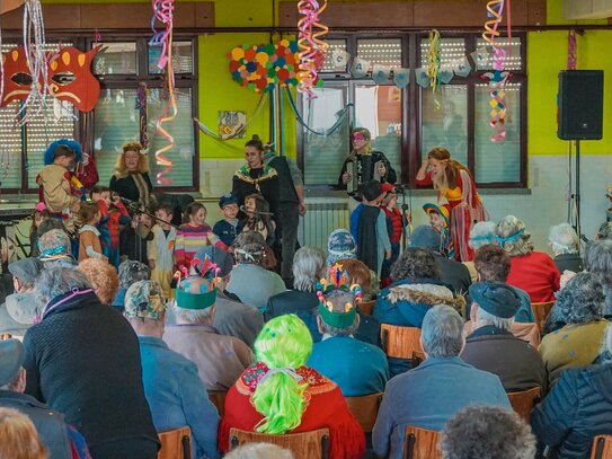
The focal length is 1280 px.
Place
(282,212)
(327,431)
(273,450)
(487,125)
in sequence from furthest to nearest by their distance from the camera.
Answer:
(487,125) → (282,212) → (327,431) → (273,450)

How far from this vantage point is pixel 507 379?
5.12 meters

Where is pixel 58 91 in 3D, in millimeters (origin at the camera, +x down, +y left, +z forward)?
(-1491, 2688, 13822)

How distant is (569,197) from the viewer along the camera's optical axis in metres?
14.6

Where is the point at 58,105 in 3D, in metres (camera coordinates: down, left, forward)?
(-1.40, 2.79, 14.35)

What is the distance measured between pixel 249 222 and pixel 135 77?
3.64 meters

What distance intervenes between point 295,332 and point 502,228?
162 inches

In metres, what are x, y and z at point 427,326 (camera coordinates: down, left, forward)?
(0.34, -0.43, 4.58)

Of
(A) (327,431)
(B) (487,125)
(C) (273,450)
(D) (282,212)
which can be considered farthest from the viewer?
(B) (487,125)

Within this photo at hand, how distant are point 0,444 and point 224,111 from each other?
1160 centimetres

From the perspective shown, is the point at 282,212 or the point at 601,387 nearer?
the point at 601,387

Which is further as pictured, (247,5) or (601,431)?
(247,5)

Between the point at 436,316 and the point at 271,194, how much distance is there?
316 inches

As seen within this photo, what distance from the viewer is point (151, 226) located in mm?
11701

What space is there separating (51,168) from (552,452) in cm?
792

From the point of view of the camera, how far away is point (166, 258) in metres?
10.9

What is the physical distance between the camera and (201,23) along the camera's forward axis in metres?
14.2

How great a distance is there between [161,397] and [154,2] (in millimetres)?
2570

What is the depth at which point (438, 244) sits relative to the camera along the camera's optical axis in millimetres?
8537

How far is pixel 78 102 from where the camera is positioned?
1378 centimetres

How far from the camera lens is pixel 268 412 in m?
4.44

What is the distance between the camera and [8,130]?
1458cm

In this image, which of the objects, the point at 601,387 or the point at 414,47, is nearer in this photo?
the point at 601,387
